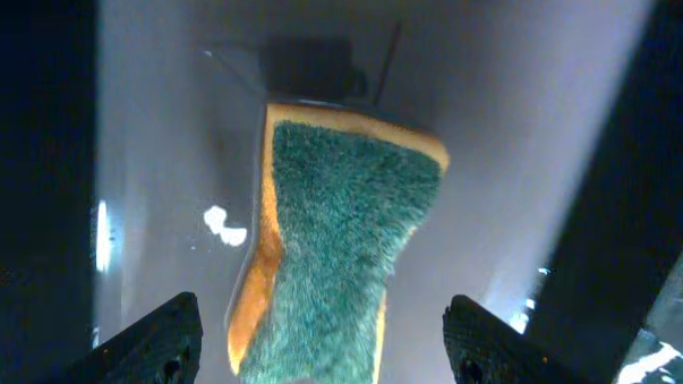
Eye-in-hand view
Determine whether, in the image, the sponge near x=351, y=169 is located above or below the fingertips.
above
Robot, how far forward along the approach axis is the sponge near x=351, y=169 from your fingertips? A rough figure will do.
~2 cm
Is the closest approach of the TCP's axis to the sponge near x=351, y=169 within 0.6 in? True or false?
false
